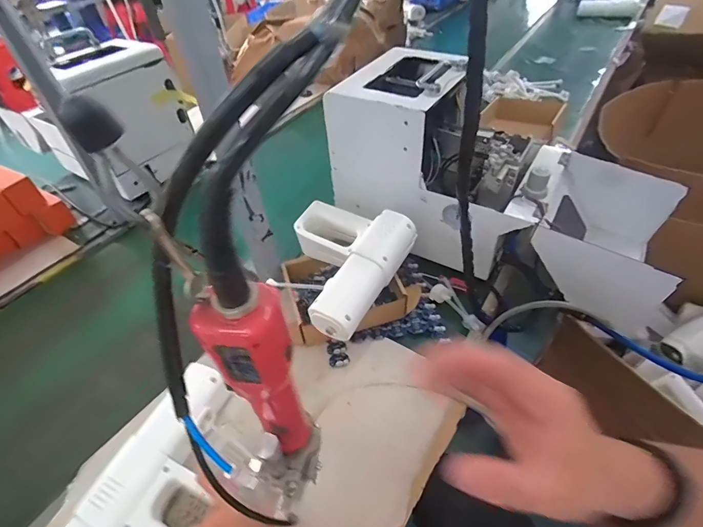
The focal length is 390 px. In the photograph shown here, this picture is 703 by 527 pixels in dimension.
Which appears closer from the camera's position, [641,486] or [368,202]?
[641,486]

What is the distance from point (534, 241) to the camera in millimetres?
560

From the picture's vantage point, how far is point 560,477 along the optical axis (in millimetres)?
217

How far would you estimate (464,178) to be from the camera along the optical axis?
0.367 meters

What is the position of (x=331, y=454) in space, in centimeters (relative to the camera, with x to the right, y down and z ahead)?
(-2.3, 22.7, 46.8)

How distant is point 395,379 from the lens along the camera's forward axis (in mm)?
550

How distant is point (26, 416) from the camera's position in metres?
0.649

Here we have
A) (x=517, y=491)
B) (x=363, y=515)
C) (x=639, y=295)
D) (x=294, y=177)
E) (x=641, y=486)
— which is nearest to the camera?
(x=517, y=491)

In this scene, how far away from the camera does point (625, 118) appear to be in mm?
1454

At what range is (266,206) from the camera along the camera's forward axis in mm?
1310

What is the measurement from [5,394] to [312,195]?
2.927ft

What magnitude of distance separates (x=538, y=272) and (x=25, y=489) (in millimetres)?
857

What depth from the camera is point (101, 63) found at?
788 millimetres

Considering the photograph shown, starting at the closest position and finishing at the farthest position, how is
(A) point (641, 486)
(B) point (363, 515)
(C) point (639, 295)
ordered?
(A) point (641, 486) < (B) point (363, 515) < (C) point (639, 295)

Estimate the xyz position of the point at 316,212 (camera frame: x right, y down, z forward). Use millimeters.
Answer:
(-57, -83, 641)

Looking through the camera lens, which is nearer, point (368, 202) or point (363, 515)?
point (363, 515)

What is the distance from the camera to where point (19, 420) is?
2.100 feet

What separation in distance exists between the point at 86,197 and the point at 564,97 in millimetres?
1358

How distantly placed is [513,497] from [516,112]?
95.5 cm

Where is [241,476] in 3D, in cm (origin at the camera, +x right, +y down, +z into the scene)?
(-6.6, 12.7, 23.5)

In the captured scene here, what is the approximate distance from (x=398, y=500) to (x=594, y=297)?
15.00 inches

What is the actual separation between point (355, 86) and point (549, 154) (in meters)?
0.336
